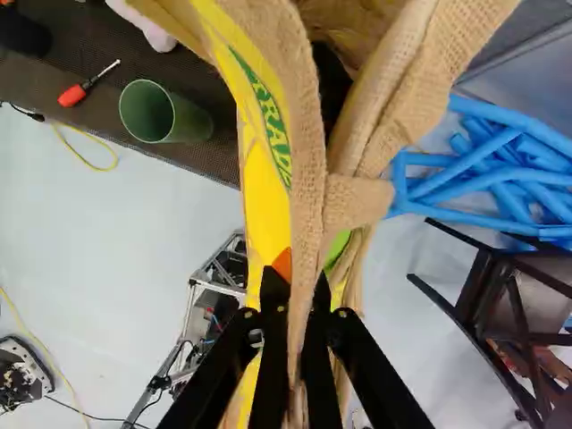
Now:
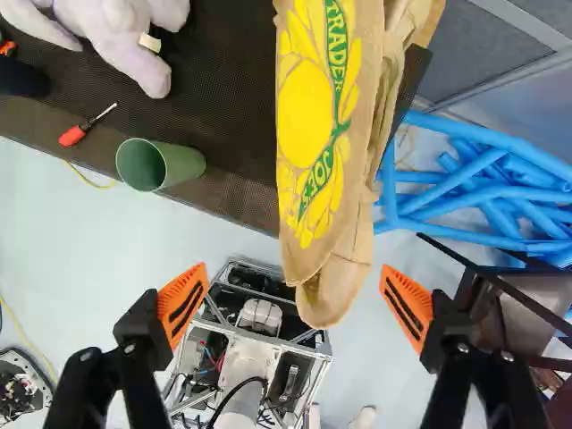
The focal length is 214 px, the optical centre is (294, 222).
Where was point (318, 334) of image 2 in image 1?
hidden
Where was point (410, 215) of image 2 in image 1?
[420, 199]
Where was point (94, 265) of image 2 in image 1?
[94, 251]
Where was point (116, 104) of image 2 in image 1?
[119, 60]
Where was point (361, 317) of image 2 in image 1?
[366, 306]
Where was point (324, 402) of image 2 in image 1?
hidden
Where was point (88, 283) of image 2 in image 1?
[88, 270]
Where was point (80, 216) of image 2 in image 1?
[80, 200]
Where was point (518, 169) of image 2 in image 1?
[532, 151]
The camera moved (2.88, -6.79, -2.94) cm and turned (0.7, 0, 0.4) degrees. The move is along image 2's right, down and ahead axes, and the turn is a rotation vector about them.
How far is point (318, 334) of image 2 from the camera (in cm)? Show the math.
Match in image 1: hidden, so can't triangulate
Estimated depth ≈ 83.6 cm
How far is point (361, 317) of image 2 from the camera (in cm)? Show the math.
Match in image 1: (366, 306)
Lens distortion: small
With the camera's turn undone = (366, 306) rotated by (-0.7, 0, -0.4) degrees = (367, 309)
Disparity in y = 309 - 317 = -8 px, too small to triangulate
Estimated depth ≈ 136.2 cm
